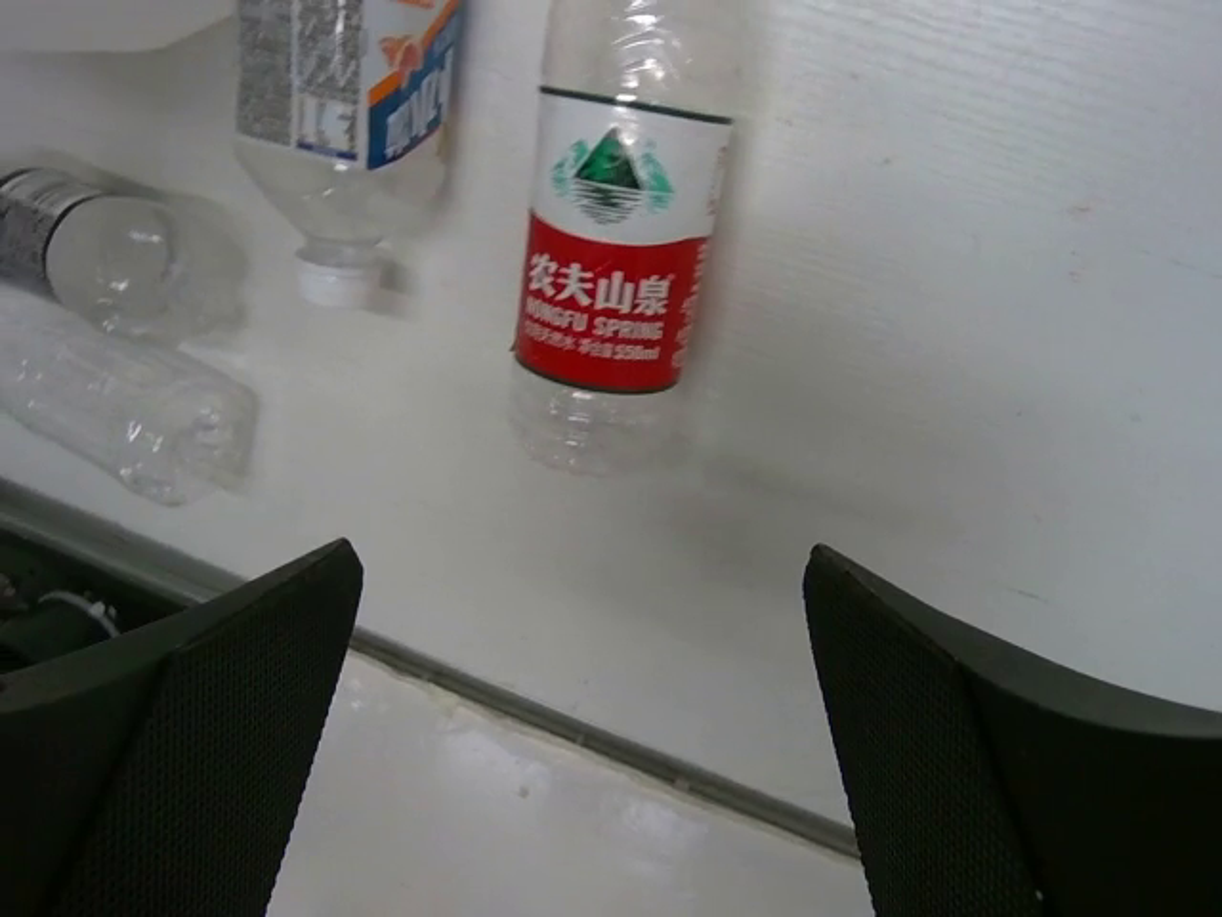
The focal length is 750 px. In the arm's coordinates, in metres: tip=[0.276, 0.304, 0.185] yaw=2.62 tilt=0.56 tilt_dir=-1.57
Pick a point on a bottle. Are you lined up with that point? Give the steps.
Bottle: pixel (346, 86)
Going straight down, the gripper lands at: (725, 352)
Error right in the picture ≈ -0.118 m
Error up in the picture ≈ 0.093 m
Picture right, in the arm's axes = (cos(yaw), sin(yaw)) = (cos(2.62), sin(2.62)) = (-0.867, 0.498)
Picture up, in the arm's axes = (-sin(yaw), cos(yaw)) = (-0.498, -0.867)
Move = error right * picture right + error up * picture up = -0.118 * (-0.867, 0.498) + 0.093 * (-0.498, -0.867) = (0.056, -0.139) m
Target = tip + move = (0.276, 0.304) + (0.056, -0.139) = (0.332, 0.165) m
Length of the move = sqrt(0.056^2 + (-0.139)^2) = 0.150 m
Lined up (within 0.02 m)? 0.150 >= 0.02, so no
